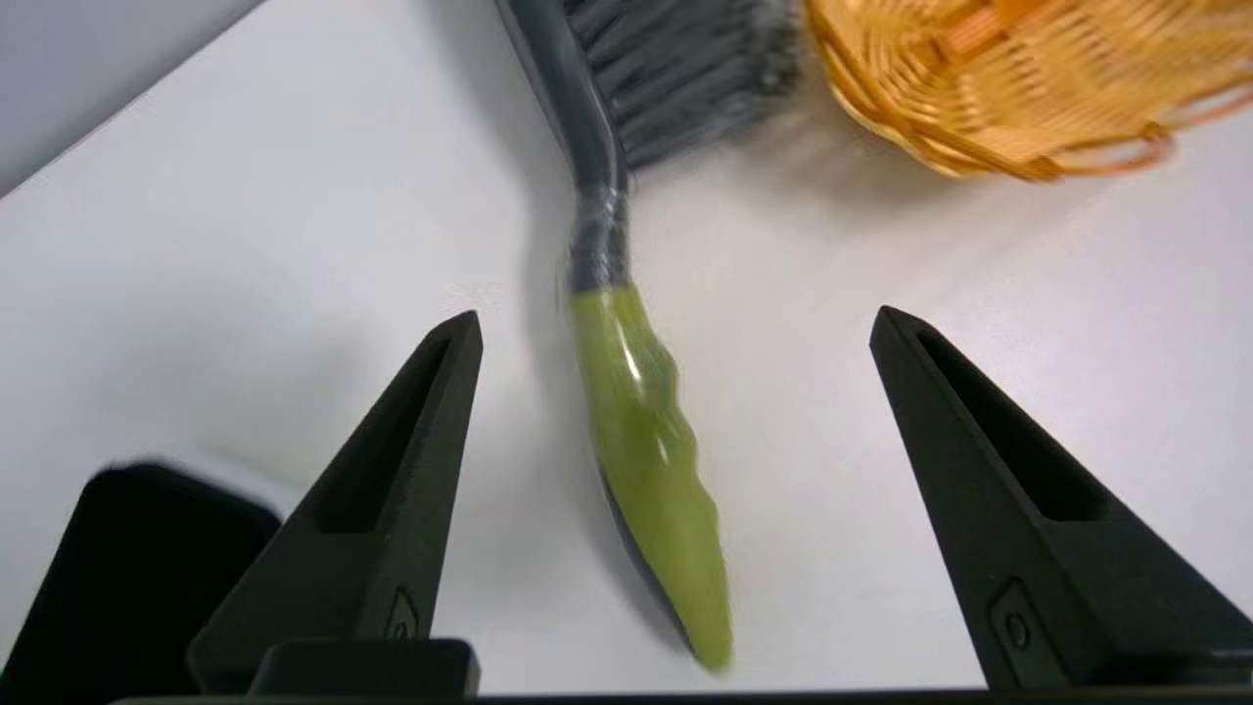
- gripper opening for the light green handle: 2.5 cm.
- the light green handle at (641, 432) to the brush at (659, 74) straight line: 10.2 cm.
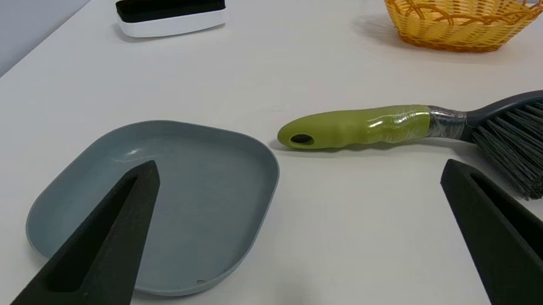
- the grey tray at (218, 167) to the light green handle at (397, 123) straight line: 13.7 cm.
